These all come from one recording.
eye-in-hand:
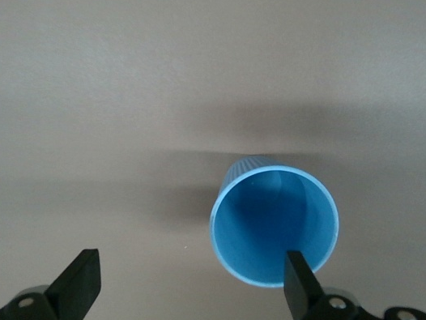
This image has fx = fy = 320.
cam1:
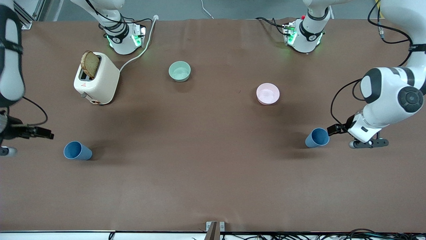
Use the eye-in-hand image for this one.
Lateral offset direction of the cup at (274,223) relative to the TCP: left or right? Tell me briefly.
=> Right, as far as I can tell.
